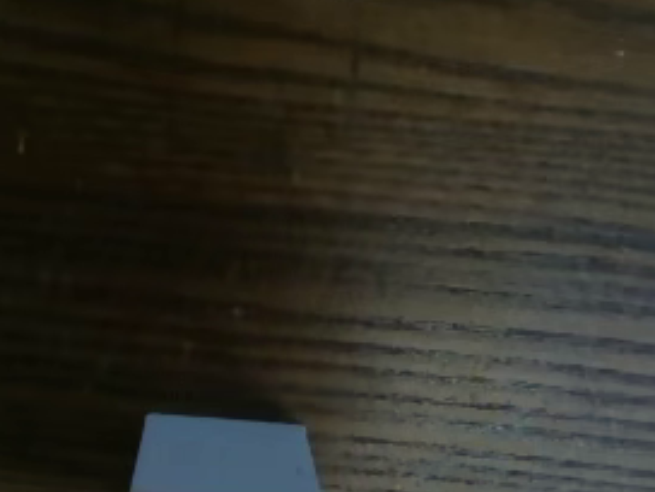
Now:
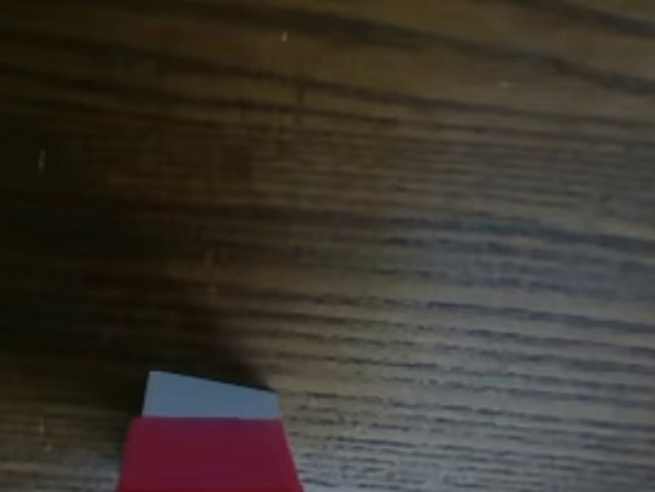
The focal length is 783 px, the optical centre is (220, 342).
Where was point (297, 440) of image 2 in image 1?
[337, 488]
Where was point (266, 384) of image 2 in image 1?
[297, 421]
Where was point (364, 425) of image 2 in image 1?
[420, 477]
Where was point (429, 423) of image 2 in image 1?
[501, 476]
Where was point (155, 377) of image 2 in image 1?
[163, 416]
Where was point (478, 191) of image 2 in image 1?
[578, 192]
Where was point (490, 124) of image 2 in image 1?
[599, 105]
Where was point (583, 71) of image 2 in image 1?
out of view
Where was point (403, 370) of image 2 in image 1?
[472, 412]
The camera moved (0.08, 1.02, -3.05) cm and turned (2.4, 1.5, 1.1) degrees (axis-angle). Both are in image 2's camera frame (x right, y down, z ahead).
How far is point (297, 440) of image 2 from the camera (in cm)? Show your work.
In image 1: (337, 488)
Lens distortion: small
With the camera's turn undone = (337, 488) rotated by (-2.4, -1.5, -1.1) degrees = (320, 520)
Shift in y = 520 - 440 = 80 px
Pixels from centre = 520 - 342 = 178 px
Depth = (focal length × move down - pixels from centre × move ahead) / shift = (783 × 1.02 - 178 × (-3.05)) / 80 = (798.66 - (-542.9)) / 80 = 1341.56 / 80 = 16.8 cm
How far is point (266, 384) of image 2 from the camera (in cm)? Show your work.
In image 1: (297, 421)
Lens distortion: small
With the camera's turn undone = (297, 421) rotated by (-2.4, -1.5, -1.1) degrees = (279, 453)
Shift in y = 453 - 384 = 69 px
Pixels from centre = 453 - 342 = 111 px
Depth = (focal length × move down - pixels from centre × move ahead) / shift = (783 × 1.02 - 111 × (-3.05)) / 69 = (798.66 - (-338.55)) / 69 = 1137.21 / 69 = 16.5 cm
